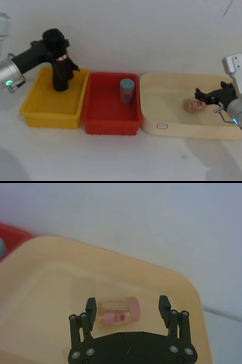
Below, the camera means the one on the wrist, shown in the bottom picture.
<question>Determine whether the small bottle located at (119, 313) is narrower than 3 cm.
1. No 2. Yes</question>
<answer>1. No</answer>
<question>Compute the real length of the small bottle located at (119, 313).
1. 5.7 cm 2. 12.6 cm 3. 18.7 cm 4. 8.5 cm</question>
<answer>4. 8.5 cm</answer>
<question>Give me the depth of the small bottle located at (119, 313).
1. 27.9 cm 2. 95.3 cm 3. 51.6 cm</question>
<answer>1. 27.9 cm</answer>
